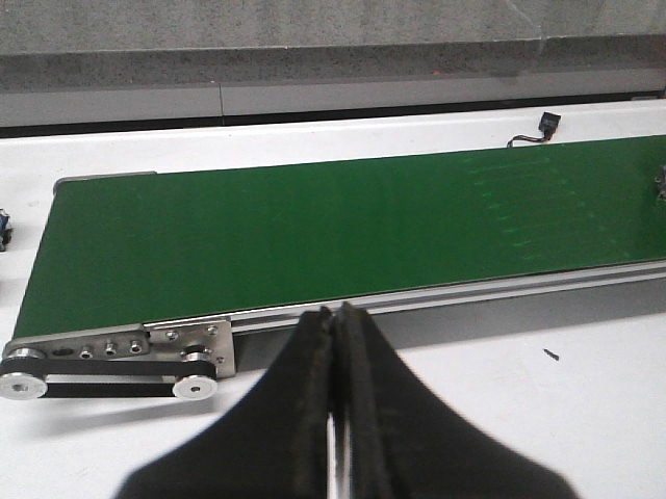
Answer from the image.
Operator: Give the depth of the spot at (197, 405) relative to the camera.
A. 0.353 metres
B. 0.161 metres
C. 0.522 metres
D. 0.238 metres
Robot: A
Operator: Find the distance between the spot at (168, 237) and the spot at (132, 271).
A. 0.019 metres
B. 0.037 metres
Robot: B
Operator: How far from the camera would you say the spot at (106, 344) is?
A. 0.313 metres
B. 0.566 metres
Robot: A
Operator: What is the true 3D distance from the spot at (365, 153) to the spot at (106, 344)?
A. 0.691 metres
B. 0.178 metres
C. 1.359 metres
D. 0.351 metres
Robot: D
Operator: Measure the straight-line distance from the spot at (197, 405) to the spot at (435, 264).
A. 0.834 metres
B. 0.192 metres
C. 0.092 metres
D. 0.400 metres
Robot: B
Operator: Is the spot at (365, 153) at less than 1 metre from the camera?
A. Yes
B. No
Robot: A
